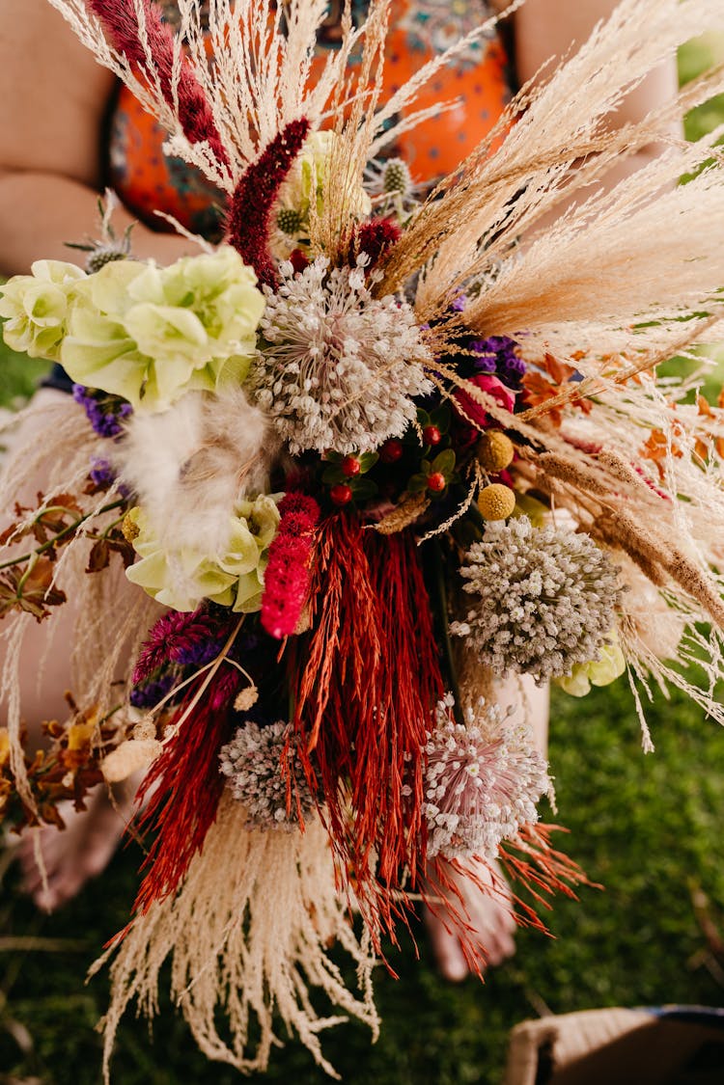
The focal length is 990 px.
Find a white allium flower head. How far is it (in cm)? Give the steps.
Pixel: (338, 361)
Edges: (310, 265), (364, 451)
Apparent size = √((364 − 310)² + (451 − 265)²) = 194 px
Physical size ≈ 8.2 cm
Depth = focal length × physical size / apparent size = 990 × 8.2 / 194 = 41.8 cm
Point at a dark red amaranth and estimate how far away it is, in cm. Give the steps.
Pixel: (370, 706)
Edges: (354, 518), (374, 935)
Apparent size = √((374 − 354)² + (935 − 518)²) = 417 px
Physical size ≈ 19.5 cm
Depth = focal length × physical size / apparent size = 990 × 19.5 / 417 = 46.3 cm
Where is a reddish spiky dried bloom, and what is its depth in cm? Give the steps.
Pixel: (262, 200)
Edges: (244, 262), (290, 122)
Apparent size = √((290 − 244)² + (262 − 122)²) = 147 px
Physical size ≈ 6.0 cm
Depth = focal length × physical size / apparent size = 990 × 6.0 / 147 = 40.4 cm
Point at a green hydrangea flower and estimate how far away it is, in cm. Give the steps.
Pixel: (163, 328)
Edges: (61, 354), (263, 302)
Apparent size = √((263 − 61)² + (354 − 302)²) = 209 px
Physical size ≈ 8.0 cm
Depth = focal length × physical size / apparent size = 990 × 8.0 / 209 = 37.9 cm
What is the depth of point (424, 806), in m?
0.446
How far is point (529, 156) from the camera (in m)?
0.420
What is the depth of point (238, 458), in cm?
42.6
